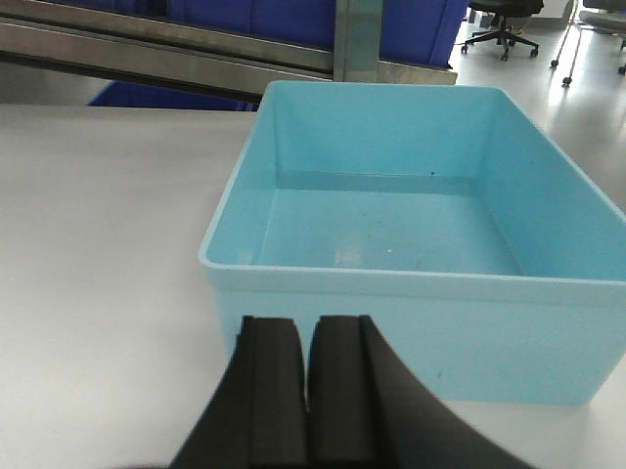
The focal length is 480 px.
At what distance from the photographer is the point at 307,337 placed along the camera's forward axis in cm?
26.8

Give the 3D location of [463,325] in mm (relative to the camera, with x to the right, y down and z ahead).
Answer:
(79, 57, 255)

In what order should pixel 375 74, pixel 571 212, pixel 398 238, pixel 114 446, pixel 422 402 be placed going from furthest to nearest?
pixel 375 74, pixel 398 238, pixel 571 212, pixel 114 446, pixel 422 402

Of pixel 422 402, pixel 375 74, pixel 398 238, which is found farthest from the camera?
pixel 375 74

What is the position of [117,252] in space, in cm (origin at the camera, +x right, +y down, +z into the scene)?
(-16.5, 3.0, 41.1)

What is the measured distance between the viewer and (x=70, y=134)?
62.4cm

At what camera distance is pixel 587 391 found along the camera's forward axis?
0.928ft

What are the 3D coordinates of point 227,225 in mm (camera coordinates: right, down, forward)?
(-51, 5, 289)

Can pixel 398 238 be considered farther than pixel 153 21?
No

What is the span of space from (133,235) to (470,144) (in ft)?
1.165

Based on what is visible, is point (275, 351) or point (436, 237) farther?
point (436, 237)

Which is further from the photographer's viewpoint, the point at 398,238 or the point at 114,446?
the point at 398,238

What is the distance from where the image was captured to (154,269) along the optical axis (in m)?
0.391

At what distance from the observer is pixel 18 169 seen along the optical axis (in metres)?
0.535

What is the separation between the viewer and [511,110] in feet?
1.478

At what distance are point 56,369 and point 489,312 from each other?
25.7 cm

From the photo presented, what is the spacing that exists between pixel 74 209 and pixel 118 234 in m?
0.069

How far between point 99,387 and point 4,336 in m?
0.091

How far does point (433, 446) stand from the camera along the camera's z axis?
0.067 meters

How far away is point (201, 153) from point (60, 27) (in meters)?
0.284

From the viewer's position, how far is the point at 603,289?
9.23 inches

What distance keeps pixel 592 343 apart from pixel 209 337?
0.228 metres

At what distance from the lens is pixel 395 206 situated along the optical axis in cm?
48.8
